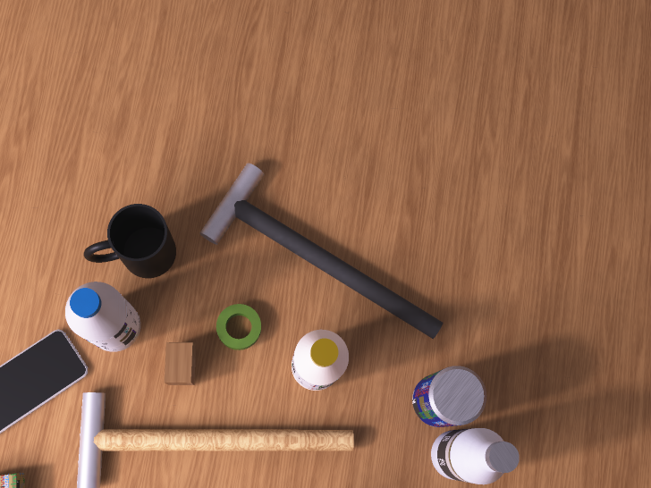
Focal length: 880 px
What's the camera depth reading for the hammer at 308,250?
110.4 cm
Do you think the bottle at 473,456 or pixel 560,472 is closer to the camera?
the bottle at 473,456
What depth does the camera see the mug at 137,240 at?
111.4 cm
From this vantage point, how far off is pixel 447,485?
107.6 cm
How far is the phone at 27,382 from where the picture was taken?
106.2 cm
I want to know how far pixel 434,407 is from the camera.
97.7 cm
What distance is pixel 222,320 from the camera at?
108.4 cm
